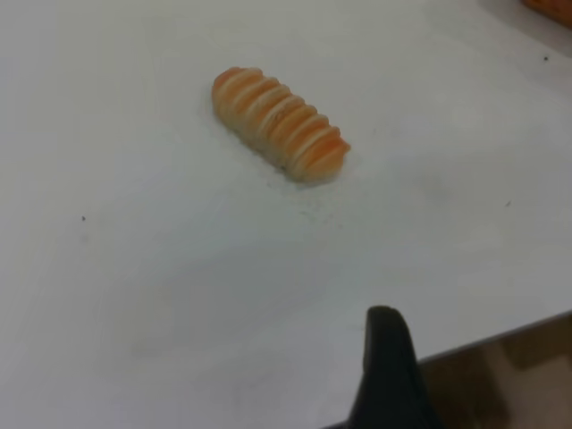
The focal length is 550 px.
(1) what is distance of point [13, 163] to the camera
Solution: roughly 44.8cm
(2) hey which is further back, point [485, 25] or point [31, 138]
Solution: point [485, 25]
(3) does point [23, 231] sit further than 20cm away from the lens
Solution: yes
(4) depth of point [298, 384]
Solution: roughly 35.9cm
